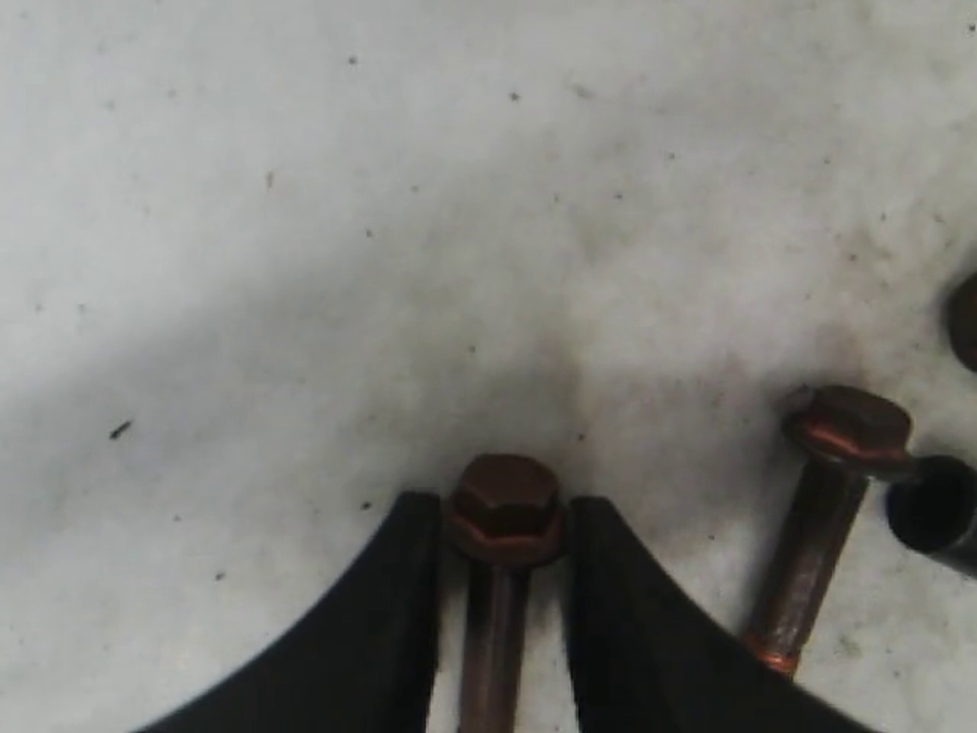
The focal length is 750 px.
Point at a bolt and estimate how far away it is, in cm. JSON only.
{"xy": [852, 434], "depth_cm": 11.5}
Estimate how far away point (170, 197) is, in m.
0.098
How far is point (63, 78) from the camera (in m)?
0.092
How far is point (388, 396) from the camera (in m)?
0.112
